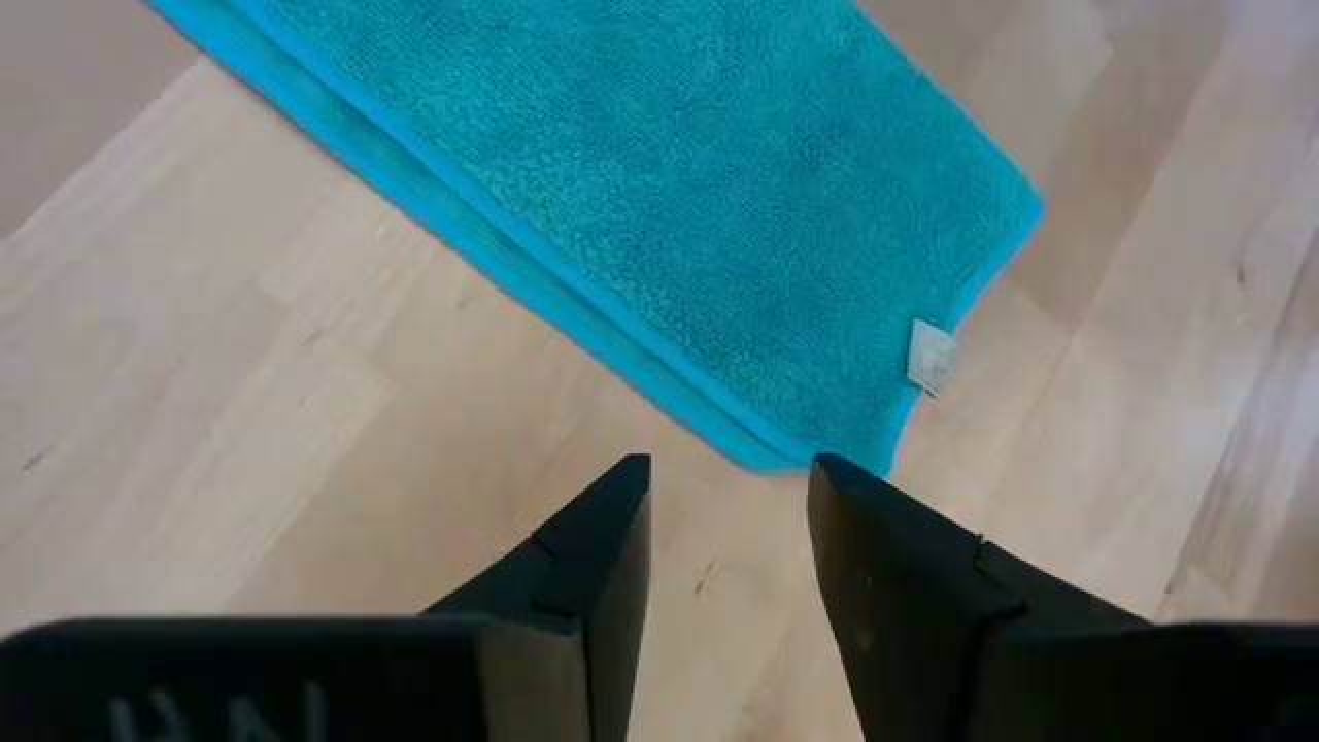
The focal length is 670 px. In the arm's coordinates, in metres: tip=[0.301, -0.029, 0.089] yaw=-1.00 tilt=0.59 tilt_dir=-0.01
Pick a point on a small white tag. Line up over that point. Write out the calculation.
Small white tag: pixel (932, 357)
Spot straight below the gripper: (590, 483)
Error right in the image: about 0.123 m
Error up in the image: about 0.043 m
Image right, in the arm's axes = (cos(yaw), sin(yaw)) = (cos(-1.00), sin(-1.00)) = (0.540, -0.841)
Image up, in the arm's axes = (-sin(yaw), cos(yaw)) = (0.841, 0.540)
Move = error right * image right + error up * image up = 0.123 * (0.540, -0.841) + 0.043 * (0.841, 0.540) = (0.103, -0.080) m
Target = tip + move = (0.301, -0.029) + (0.103, -0.080) = (0.404, -0.109) m
Length of the move = sqrt(0.103^2 + (-0.080)^2) = 0.130 m
Lined up before moving (within 0.02 m)? 0.130 >= 0.02, so no
